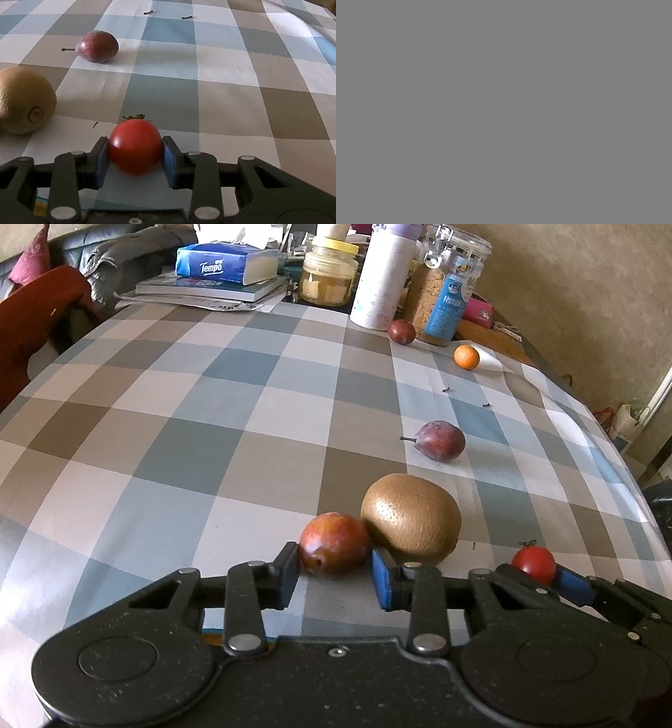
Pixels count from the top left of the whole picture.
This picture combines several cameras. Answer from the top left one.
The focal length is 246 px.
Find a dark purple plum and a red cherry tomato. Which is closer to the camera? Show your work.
Dark purple plum: at (97, 47), depth ≈ 23.5 cm
Red cherry tomato: at (135, 147), depth ≈ 12.5 cm
Comparison: 12.5 < 23.5
Answer: red cherry tomato
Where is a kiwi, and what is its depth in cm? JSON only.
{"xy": [22, 100], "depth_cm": 15.9}
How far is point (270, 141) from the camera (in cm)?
17.5
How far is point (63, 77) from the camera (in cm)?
23.9
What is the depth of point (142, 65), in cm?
25.3
